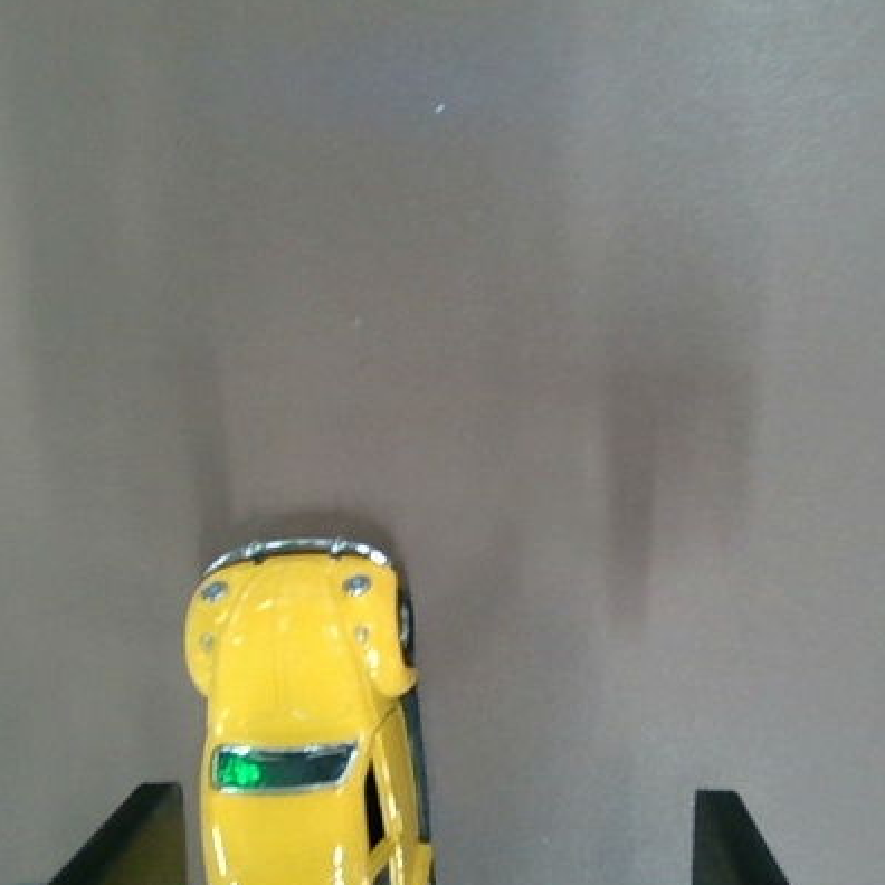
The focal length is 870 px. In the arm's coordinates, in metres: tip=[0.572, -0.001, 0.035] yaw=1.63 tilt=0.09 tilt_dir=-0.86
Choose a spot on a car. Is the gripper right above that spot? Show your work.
Car: at (309, 792)
Spot straight below the gripper: (467, 723)
Gap right in the picture ~ -0.027 m
Gap up in the picture ~ 0.000 m
Picture right, in the arm's axes = (cos(yaw), sin(yaw)) = (cos(1.63), sin(1.63)) = (-0.059, 0.998)
Picture up, in the arm's axes = (-sin(yaw), cos(yaw)) = (-0.998, -0.059)
Move = gap right * picture right + gap up * picture up = -0.027 * (-0.059, 0.998) + 0.000 * (-0.998, -0.059) = (0.002, -0.027) m
Goal = tip + move = (0.572, -0.001) + (0.002, -0.027) = (0.574, -0.028) m
Distance to move = sqrt(0.002**2 + (-0.027)**2) = 0.027 m
Lined up (within 0.02 m)? 0.027 >= 0.02, so no
